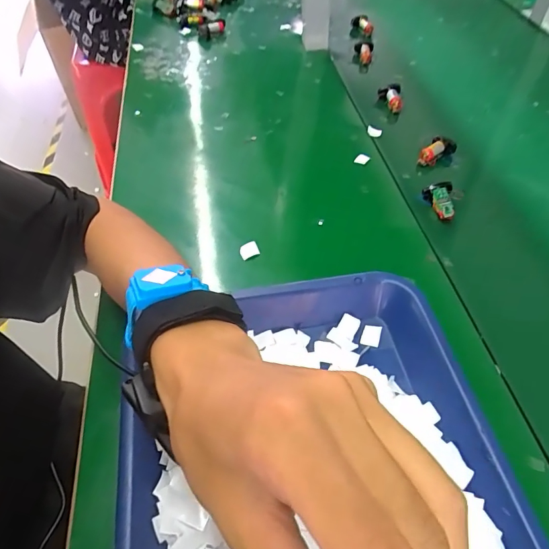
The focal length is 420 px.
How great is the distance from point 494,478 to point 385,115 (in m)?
0.51

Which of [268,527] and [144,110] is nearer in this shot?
[268,527]

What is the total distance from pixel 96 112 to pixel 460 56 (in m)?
1.15

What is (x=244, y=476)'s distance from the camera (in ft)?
0.46

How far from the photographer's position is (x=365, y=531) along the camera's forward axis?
0.326 ft

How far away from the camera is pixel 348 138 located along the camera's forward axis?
1.905 feet

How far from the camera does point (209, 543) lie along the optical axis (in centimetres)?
25.8

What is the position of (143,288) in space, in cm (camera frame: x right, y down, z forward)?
(-7.1, 0.8, 22.8)

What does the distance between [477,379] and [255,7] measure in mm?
909

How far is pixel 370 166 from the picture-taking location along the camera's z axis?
0.53m

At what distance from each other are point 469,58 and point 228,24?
17.84 inches

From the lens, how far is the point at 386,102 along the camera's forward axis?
62.8cm

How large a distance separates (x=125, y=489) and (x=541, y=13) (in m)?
1.01

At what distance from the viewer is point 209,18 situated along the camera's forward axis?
787mm

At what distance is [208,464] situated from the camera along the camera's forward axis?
0.491 feet

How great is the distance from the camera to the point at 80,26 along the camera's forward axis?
3.800ft

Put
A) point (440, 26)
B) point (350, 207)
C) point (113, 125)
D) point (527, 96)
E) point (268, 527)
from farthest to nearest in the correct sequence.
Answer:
point (113, 125) → point (440, 26) → point (527, 96) → point (350, 207) → point (268, 527)

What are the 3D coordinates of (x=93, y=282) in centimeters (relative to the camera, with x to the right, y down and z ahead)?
(-16.5, 0.7, 38.0)

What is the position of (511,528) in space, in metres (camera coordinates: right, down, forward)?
(0.146, 0.157, 0.258)

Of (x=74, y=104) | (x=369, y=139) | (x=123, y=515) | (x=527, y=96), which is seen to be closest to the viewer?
(x=123, y=515)

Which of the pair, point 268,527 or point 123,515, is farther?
point 123,515

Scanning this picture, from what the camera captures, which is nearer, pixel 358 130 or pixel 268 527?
pixel 268 527

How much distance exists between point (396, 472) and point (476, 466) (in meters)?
0.20
